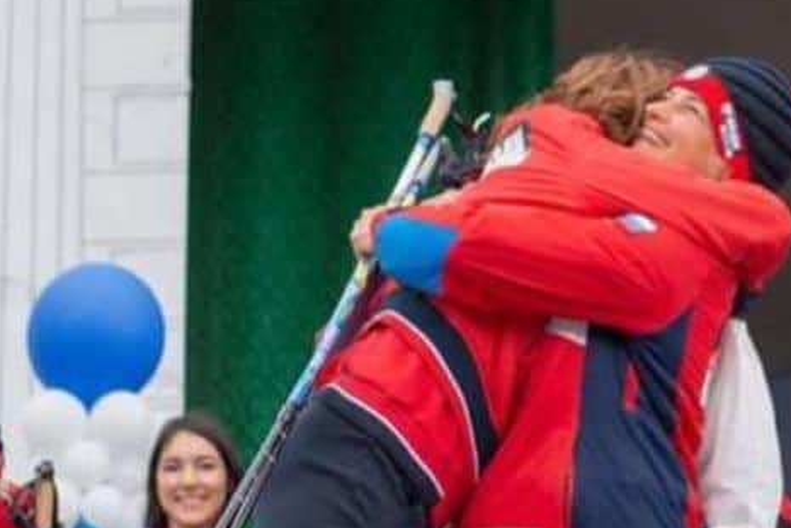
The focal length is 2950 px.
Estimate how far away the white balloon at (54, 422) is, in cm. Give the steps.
Edge pixels: (53, 390), (53, 463)
Real size: about 13.3 cm
Size in pixels = 463 - 390 = 73 px
Depth = focal length * real size / size in pixels = 2950 * 13.3 / 73 = 537.5 cm
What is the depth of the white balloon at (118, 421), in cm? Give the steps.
Edge pixels: (88, 425), (156, 425)
Real size: about 12.5 cm
Size in pixels = 156 - 88 = 68 px
Depth = focal length * real size / size in pixels = 2950 * 12.5 / 68 = 542.3 cm
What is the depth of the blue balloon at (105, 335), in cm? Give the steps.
Edge pixels: (89, 262), (89, 409)
Real size: about 27.6 cm
Size in pixels = 409 - 262 = 147 px
Depth = focal length * real size / size in pixels = 2950 * 27.6 / 147 = 553.9 cm
